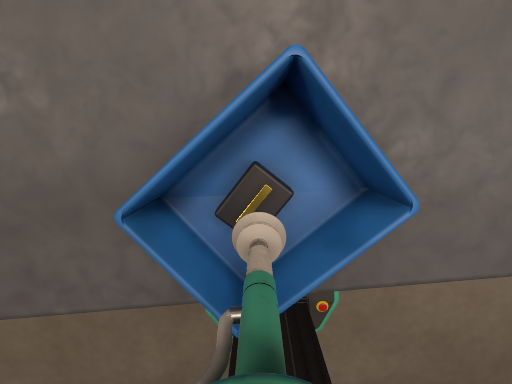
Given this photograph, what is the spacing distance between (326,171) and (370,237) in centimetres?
9.8

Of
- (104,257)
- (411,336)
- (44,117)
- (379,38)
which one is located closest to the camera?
(379,38)

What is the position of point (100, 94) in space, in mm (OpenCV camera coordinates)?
(-183, -115, 266)

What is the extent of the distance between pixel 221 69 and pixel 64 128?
8.03 inches

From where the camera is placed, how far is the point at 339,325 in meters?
1.208

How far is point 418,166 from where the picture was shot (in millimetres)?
282

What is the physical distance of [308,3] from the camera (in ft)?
0.805

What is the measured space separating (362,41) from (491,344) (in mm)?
1811

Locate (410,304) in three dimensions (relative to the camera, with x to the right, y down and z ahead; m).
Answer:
(0.805, 0.586, 1.178)

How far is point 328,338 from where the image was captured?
1.226 metres

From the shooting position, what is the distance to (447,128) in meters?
0.272

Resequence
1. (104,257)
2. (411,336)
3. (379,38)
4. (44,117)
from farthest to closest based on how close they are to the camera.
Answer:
(411,336)
(104,257)
(44,117)
(379,38)

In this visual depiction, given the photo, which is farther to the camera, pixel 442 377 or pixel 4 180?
pixel 442 377

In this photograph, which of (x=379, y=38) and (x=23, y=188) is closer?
(x=379, y=38)

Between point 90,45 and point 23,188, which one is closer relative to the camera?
point 90,45

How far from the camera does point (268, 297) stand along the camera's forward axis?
10.6 centimetres

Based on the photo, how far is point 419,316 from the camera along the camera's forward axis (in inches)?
46.96

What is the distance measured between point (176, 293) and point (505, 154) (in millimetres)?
463

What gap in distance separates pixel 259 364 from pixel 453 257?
35.6 centimetres

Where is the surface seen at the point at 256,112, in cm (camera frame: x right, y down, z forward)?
(0.1, -9.3, 26.3)

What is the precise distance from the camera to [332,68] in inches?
10.19

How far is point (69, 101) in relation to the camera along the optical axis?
268 millimetres

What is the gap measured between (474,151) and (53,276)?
1.898 feet
